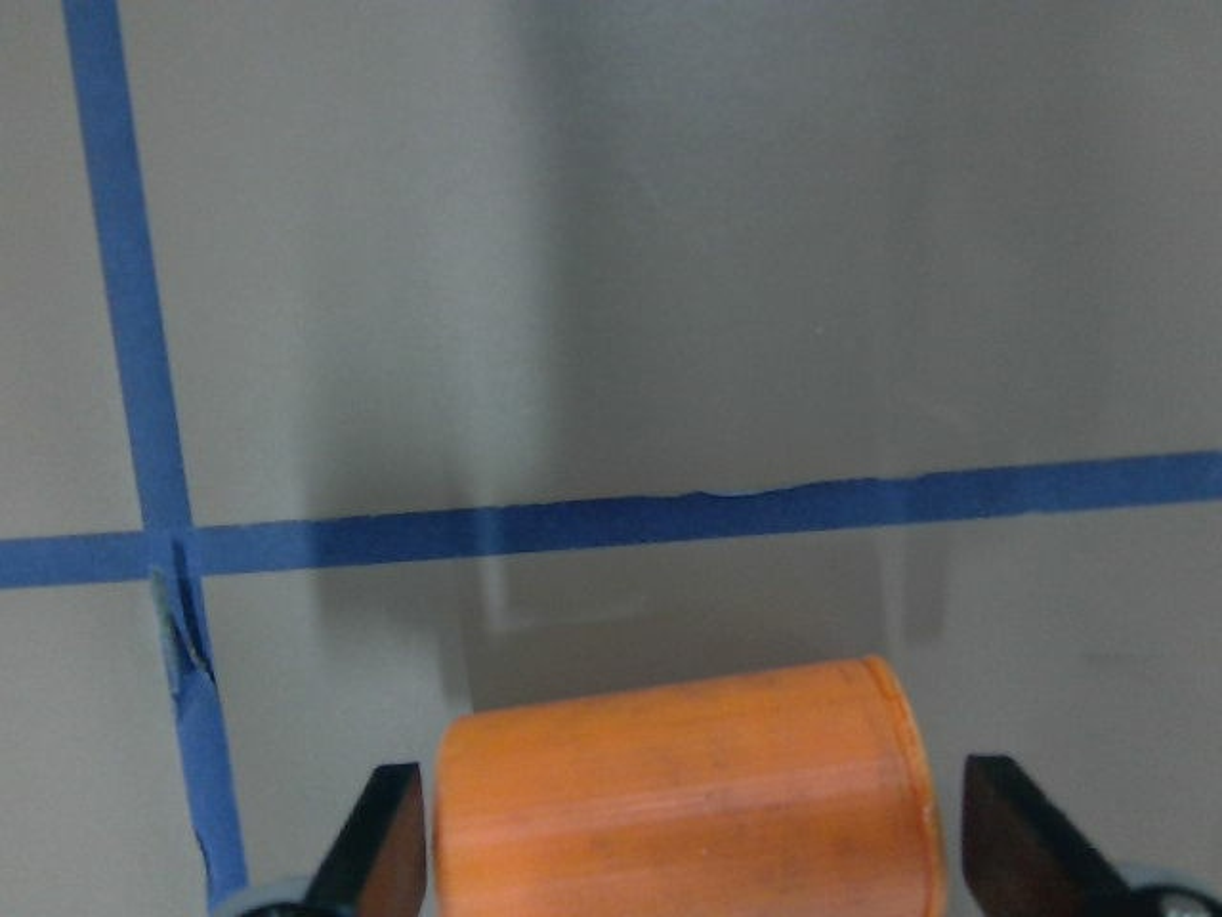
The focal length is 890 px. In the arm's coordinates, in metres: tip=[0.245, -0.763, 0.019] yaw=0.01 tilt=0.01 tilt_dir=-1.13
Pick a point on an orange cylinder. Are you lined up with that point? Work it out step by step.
Orange cylinder: pixel (688, 805)
Going straight down, the gripper lands at: (684, 779)
Offset right in the picture ≈ 0.000 m
Offset up in the picture ≈ 0.003 m
Picture right, in the arm's axes = (cos(yaw), sin(yaw)) = (cos(0.01), sin(0.01)) = (1.000, 0.010)
Picture up, in the arm's axes = (-sin(yaw), cos(yaw)) = (-0.010, 1.000)
Move = offset right * picture right + offset up * picture up = 0.000 * (1.000, 0.010) + 0.003 * (-0.010, 1.000) = (0.000, 0.003) m
Goal = tip + move = (0.245, -0.763) + (0.000, 0.003) = (0.245, -0.760) m
Distance to move = sqrt(0.000^2 + 0.003^2) = 0.003 m
Lined up (within 0.02 m)? 0.003 < 0.02, so yes
